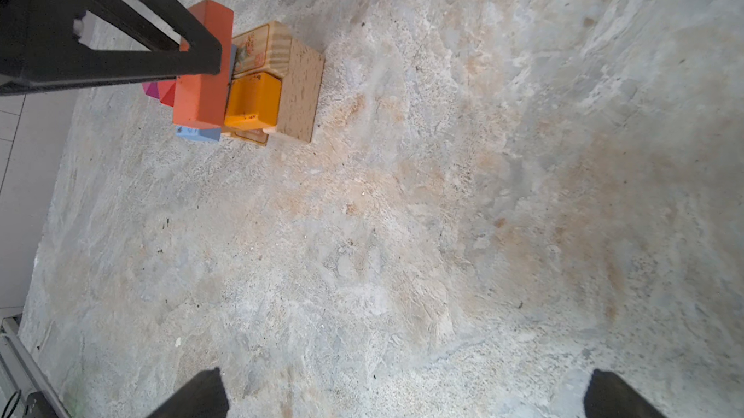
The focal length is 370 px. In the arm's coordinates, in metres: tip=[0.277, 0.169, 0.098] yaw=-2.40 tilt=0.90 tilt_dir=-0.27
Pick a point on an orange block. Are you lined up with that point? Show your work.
Orange block: pixel (201, 92)
Where the gripper would land if lowered vertically: (506, 347)
Error right in the image ≈ -0.131 m
Error up in the image ≈ 0.120 m
Image right, in the arm's axes = (cos(yaw), sin(yaw)) = (cos(-2.40), sin(-2.40)) = (-0.737, -0.675)
Image up, in the arm's axes = (-sin(yaw), cos(yaw)) = (0.675, -0.737)
Move = error right × image right + error up × image up = -0.131 × (-0.737, -0.675) + 0.120 × (0.675, -0.737) = (0.178, 0.000) m
New position = tip + move = (0.277, 0.169) + (0.178, 0.000) = (0.455, 0.169) m
Distance to move = √(0.178² + 0.000²) = 0.178 m
Lined up (within 0.02 m)? 0.178 ≥ 0.02, so no
